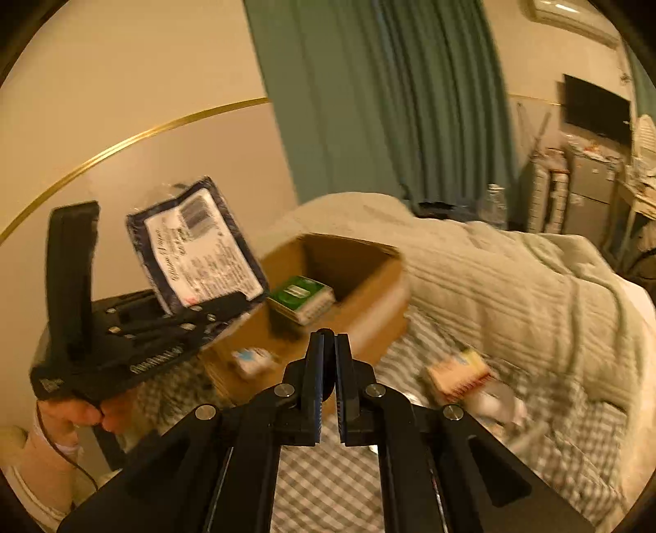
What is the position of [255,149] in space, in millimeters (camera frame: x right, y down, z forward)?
(-254, -442, 794)

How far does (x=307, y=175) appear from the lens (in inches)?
43.48

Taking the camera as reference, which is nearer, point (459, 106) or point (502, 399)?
point (502, 399)

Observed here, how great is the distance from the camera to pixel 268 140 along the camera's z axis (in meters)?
0.823

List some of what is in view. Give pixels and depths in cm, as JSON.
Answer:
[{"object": "pale green quilt", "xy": [513, 279], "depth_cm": 35.2}, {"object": "checked cloth", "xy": [328, 484], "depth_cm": 24.1}, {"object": "box", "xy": [349, 267], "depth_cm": 39.9}, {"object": "green pack", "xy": [299, 297], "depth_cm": 37.5}]

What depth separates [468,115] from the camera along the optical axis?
1.463 metres

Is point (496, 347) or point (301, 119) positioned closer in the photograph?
point (496, 347)

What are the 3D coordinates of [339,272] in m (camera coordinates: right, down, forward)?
(0.021, -0.002, 0.423)

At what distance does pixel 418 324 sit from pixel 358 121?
1.321m

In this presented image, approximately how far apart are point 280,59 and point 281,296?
3.491ft

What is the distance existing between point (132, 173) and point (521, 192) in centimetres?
234.4

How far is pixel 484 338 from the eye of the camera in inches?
14.35

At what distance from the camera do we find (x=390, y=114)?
151.6cm

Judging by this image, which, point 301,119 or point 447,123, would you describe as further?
point 447,123

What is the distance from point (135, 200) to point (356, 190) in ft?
3.851

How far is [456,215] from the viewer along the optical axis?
6.134 ft

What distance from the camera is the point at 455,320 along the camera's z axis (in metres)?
0.398

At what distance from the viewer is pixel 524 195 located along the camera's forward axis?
145.0cm
